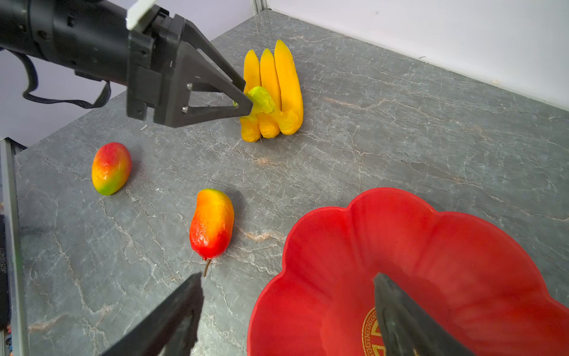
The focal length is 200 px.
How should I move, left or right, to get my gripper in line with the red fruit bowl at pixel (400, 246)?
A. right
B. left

A

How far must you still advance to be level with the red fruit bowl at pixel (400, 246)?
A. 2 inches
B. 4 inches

B

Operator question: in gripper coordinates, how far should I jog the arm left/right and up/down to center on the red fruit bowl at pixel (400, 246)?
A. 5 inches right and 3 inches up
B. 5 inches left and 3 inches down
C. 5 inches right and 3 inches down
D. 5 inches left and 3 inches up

C

